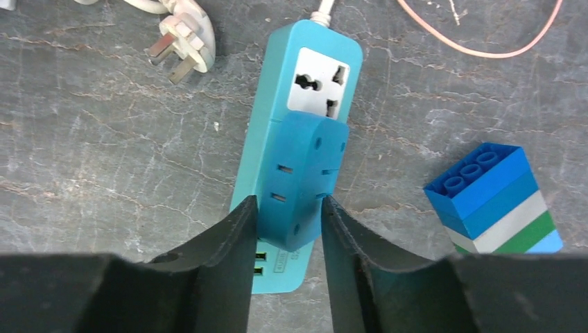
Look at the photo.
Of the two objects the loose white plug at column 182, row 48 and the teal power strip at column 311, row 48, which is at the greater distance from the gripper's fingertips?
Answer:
The loose white plug.
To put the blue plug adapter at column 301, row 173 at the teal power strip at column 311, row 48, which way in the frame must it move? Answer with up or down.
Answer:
Up.
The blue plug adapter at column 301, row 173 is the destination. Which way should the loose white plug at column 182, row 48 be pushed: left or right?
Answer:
Right.
